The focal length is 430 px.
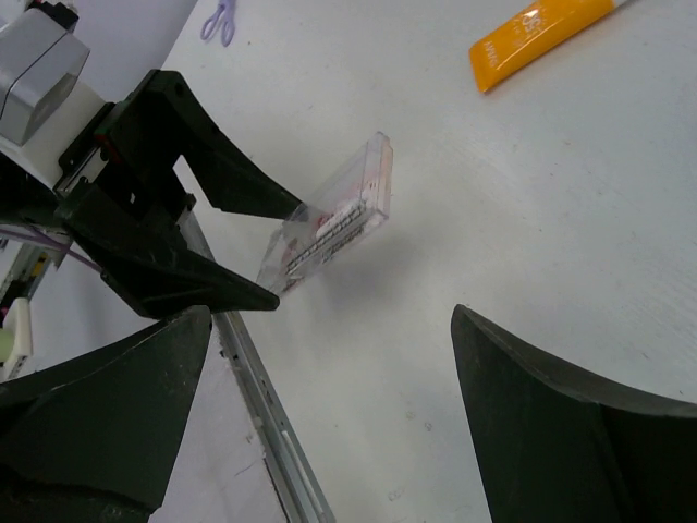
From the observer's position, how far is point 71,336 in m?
0.75

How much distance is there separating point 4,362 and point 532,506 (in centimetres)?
105.7

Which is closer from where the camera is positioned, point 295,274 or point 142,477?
point 142,477

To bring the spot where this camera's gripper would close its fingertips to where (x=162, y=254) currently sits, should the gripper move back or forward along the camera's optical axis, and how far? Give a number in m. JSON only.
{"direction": "forward", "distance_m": 0.075}

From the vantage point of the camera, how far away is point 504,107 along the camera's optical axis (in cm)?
29.9

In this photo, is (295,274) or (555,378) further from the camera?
(295,274)

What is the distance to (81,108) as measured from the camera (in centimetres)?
21.5

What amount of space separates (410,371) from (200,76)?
0.56m

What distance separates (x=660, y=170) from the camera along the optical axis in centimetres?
22.9

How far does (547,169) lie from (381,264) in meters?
0.14

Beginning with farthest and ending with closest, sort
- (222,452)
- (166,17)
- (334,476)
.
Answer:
(166,17) > (222,452) > (334,476)

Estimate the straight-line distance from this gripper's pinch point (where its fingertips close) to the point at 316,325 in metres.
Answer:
0.22

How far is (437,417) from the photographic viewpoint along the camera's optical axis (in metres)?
0.28

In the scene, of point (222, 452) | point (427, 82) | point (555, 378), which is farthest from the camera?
point (222, 452)

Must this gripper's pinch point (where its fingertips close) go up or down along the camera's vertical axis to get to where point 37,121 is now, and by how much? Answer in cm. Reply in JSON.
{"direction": "up", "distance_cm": 8.1}

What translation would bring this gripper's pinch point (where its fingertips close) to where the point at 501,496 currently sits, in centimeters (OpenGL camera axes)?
(4.4, -3.9, 4.6)

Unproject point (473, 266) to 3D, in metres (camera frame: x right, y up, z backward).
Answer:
(0.084, 0.001, -0.288)

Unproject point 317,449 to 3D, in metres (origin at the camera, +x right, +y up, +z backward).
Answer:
(-0.025, -0.145, -0.339)

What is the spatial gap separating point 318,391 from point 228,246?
21.6cm

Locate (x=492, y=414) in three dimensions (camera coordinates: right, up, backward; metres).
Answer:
(0.037, -0.038, -0.110)

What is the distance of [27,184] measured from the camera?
0.795 feet

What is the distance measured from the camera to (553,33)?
272mm

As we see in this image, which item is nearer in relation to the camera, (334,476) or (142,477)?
(142,477)

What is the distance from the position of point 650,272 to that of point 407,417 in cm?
17.1

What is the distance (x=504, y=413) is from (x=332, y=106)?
1.243ft

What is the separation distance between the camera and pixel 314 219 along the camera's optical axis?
0.901 feet

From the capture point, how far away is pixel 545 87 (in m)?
0.28
